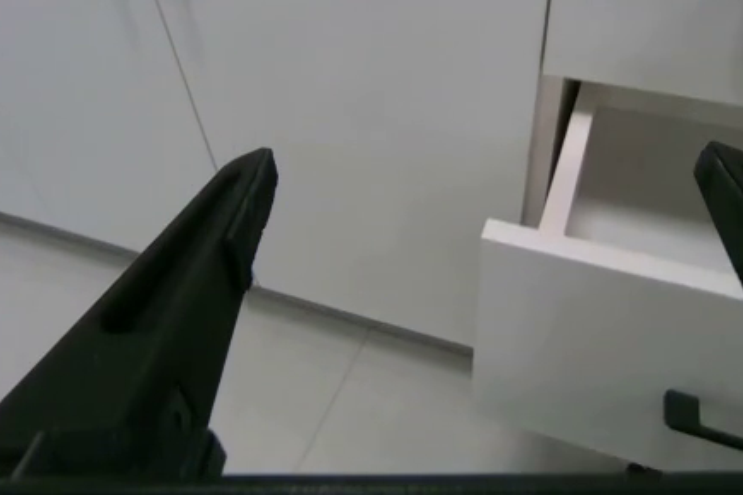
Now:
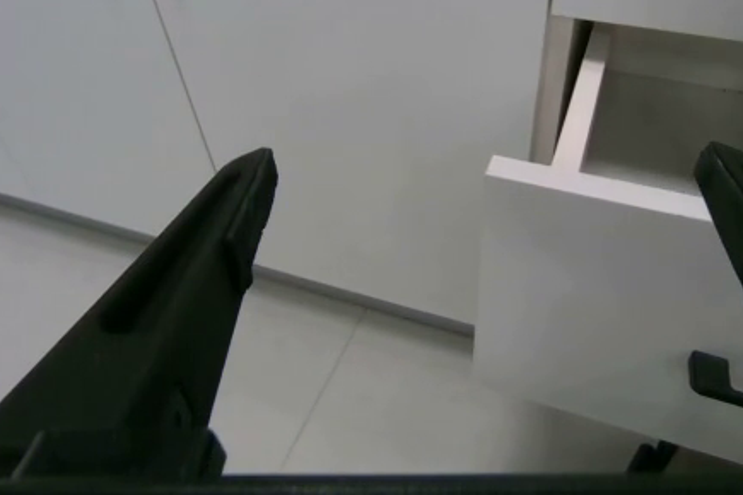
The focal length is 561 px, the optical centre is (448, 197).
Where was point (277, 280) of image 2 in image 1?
[285, 302]
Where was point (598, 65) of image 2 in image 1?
[586, 117]
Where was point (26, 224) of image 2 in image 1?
[41, 245]
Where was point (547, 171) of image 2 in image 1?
[536, 235]
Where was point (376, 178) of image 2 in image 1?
[380, 213]
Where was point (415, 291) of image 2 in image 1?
[417, 315]
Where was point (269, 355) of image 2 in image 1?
[276, 374]
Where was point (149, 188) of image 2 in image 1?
[163, 217]
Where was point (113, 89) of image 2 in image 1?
[132, 127]
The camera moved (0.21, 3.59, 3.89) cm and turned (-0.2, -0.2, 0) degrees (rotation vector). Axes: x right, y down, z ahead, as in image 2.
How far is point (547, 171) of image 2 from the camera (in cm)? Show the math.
Same point in image 1: (536, 235)
Lens distortion: small
Without the rotation = (536, 235) rotated by (0.2, 0.2, 0) degrees = (538, 233)
Parallax in y = 233 - 171 = 62 px
Pixels from centre = 233 - 197 = 36 px
Depth = (focal length * move down - pixels from centre * move ahead) / parallax = (561 * 3.59 - 36 * 3.89) / 62 = (2013.99 - 140.04) / 62 = 1873.95 / 62 = 30.2 cm
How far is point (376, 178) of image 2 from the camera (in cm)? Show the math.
Same point in image 1: (380, 213)
Lens distortion: small
Without the rotation = (380, 213) rotated by (0.2, 0.2, 0) degrees = (382, 211)
Parallax in y = 211 - 178 = 33 px
Pixels from centre = 211 - 197 = 14 px
Depth = (focal length * move down - pixels from centre * move ahead) / parallax = (561 * 3.59 - 14 * 3.89) / 33 = (2013.99 - 54.46) / 33 = 1959.53 / 33 = 59.4 cm
